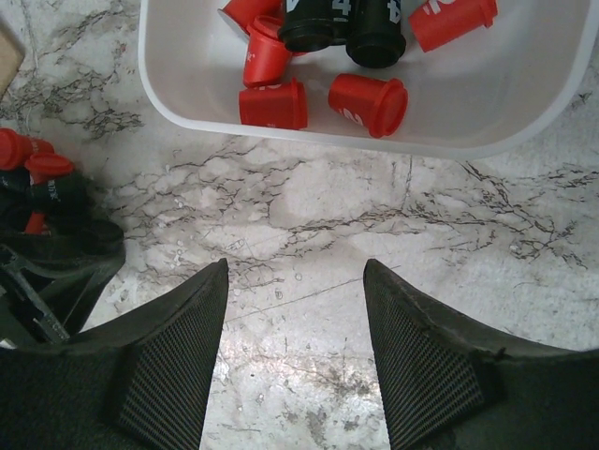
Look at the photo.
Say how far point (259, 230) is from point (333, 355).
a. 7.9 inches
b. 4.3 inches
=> b. 4.3 inches
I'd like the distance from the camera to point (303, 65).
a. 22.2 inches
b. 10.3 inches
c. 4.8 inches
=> b. 10.3 inches
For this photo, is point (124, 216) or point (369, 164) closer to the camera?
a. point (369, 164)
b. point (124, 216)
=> a. point (369, 164)
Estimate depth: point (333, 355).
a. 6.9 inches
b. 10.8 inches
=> b. 10.8 inches
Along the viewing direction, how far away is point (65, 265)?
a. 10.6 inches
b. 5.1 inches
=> a. 10.6 inches
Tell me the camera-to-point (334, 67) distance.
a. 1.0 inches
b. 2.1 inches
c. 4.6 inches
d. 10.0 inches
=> d. 10.0 inches
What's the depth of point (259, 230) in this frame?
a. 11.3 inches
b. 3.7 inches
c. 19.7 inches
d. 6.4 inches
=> a. 11.3 inches
